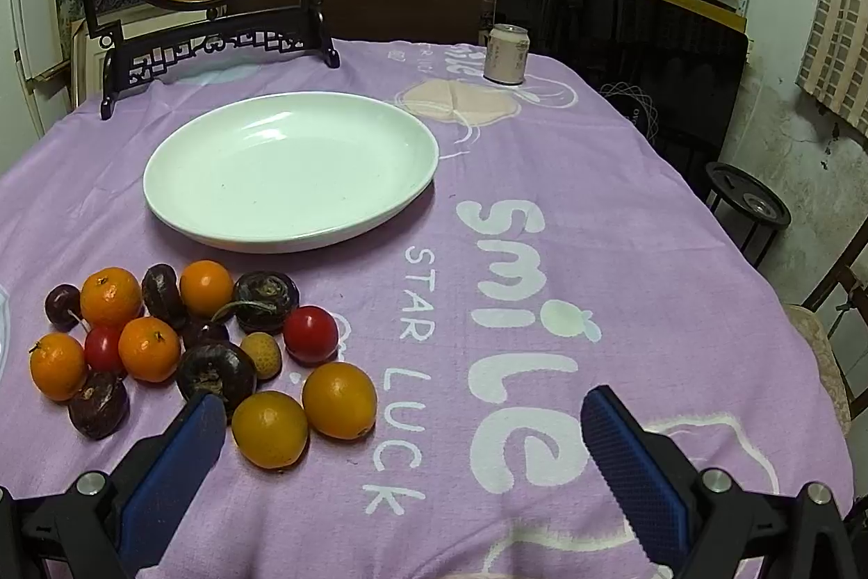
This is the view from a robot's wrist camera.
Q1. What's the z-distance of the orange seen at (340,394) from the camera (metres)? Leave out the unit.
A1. 0.188

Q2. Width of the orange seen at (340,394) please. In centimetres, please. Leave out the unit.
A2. 3.5

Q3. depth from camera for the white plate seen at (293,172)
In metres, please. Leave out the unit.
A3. 0.364

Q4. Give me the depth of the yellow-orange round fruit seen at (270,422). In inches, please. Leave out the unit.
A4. 6.9

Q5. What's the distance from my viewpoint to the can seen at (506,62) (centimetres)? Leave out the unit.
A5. 58.3

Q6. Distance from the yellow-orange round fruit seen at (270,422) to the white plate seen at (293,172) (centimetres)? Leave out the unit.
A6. 24.7

